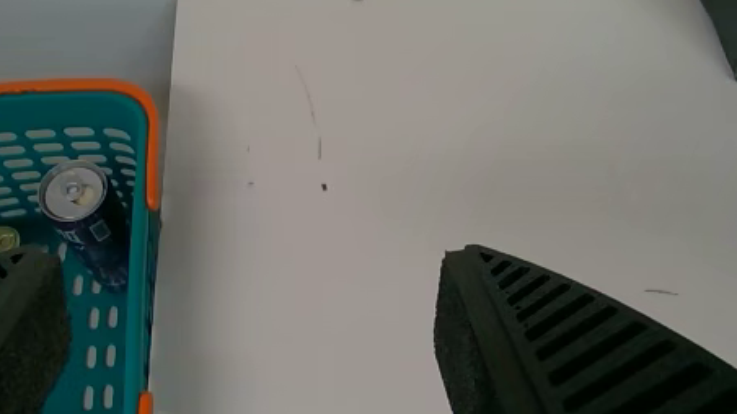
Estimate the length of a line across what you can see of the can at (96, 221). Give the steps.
True size ≈ 5.3 cm
Opposite edges: (68, 243), (121, 203)
Size in the image = √((121 − 68)² + (243 − 203)²) = 66 px
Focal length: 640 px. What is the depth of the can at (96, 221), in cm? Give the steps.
Depth = focal length × true size ÷ size in the image = 640 × 5.3 ÷ 66 = 51.4 cm
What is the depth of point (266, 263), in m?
0.478
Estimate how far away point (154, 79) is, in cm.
71.9
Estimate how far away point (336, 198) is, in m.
0.501
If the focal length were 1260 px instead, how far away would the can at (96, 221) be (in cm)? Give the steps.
Depth = focal length × true size ÷ size in the image = 1260 × 5.3 ÷ 66 = 101.2 cm
